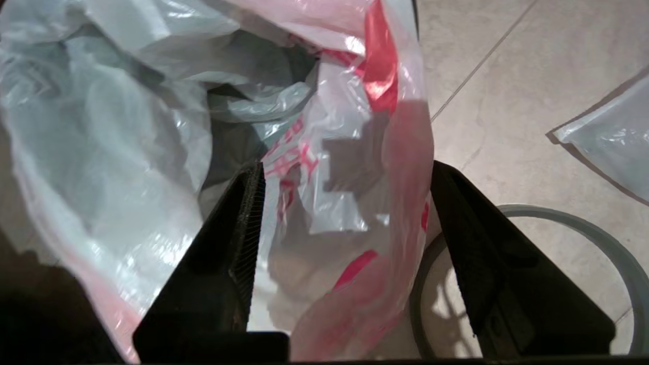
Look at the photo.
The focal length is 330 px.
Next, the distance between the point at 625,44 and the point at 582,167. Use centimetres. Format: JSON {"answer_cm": 14.4}
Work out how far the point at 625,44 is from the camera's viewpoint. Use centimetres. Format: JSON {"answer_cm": 37.4}
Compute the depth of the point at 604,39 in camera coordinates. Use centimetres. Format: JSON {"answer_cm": 37.8}
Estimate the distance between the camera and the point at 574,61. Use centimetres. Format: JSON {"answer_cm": 38.4}
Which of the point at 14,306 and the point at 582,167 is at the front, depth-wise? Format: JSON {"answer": "point at 582,167"}
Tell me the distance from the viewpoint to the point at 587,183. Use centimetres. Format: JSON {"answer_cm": 37.8}
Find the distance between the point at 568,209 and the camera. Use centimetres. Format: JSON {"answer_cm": 38.2}
